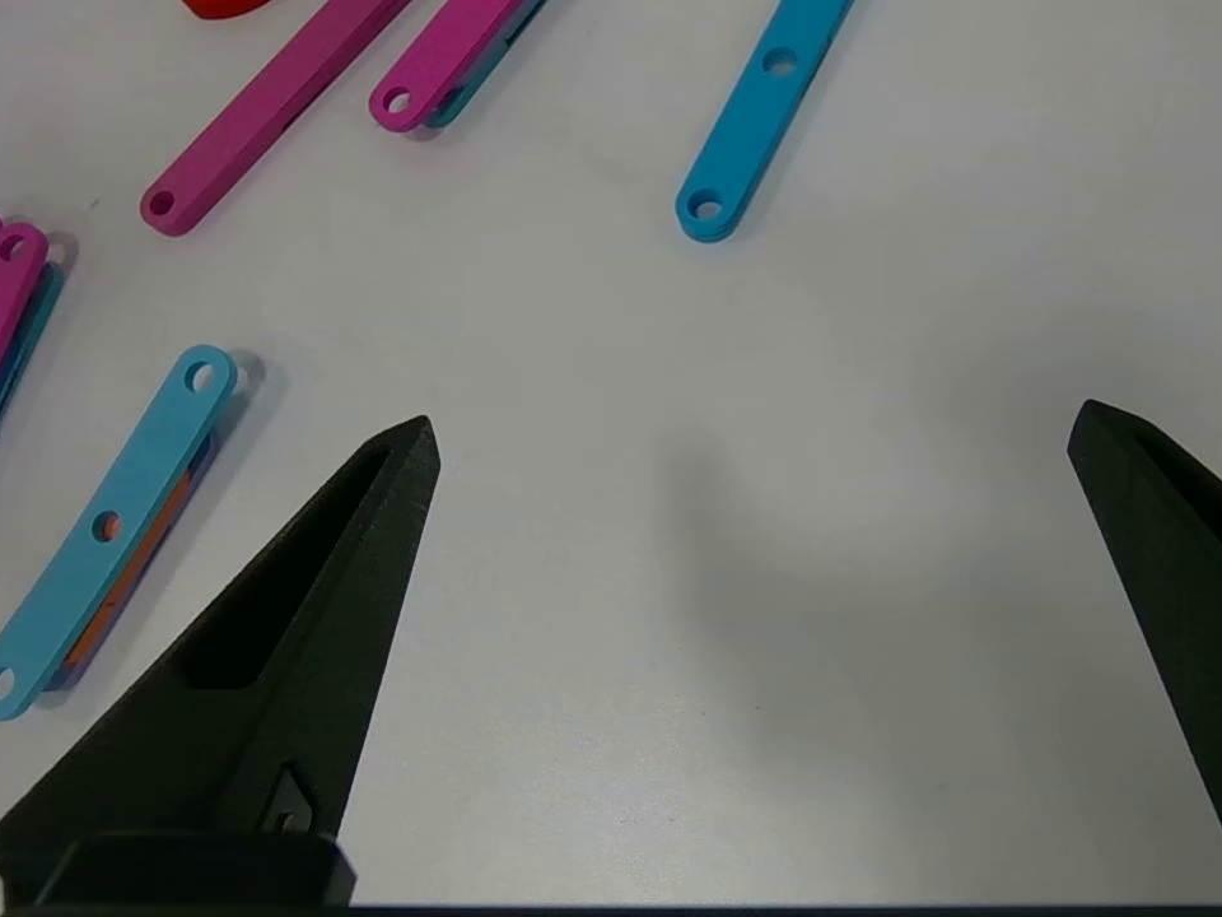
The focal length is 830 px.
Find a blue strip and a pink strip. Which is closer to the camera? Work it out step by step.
Blue strip: pixel (744, 142), depth ~ 23.6 cm
Pink strip: pixel (262, 129), depth ~ 26.7 cm
Comparison: 23.6 < 26.7
Closer to the camera: blue strip
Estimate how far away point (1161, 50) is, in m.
0.23
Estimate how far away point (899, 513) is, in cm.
21.0
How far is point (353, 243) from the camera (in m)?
0.26
